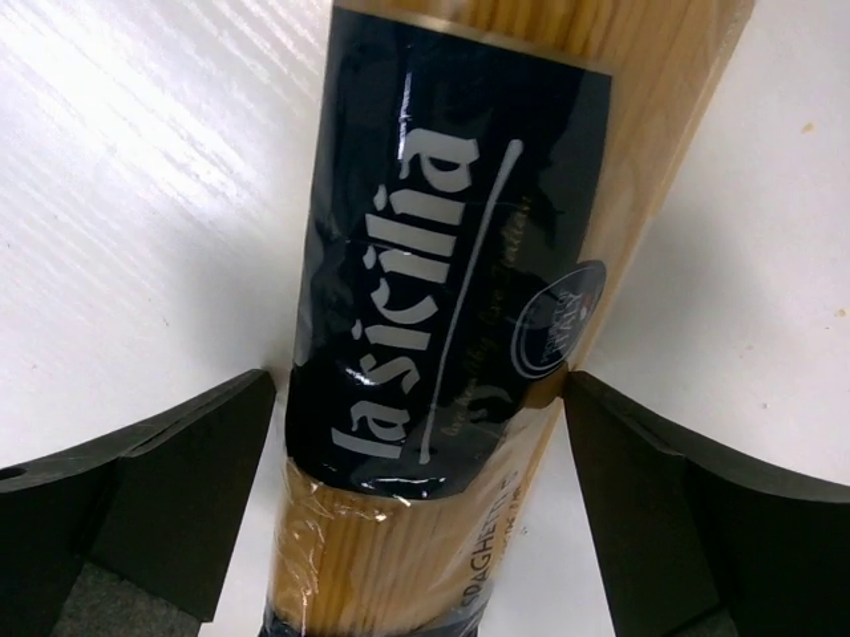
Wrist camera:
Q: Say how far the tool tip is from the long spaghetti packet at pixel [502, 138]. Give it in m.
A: 0.082 m
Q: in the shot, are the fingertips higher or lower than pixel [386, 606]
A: higher
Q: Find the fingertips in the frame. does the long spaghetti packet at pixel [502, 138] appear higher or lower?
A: higher
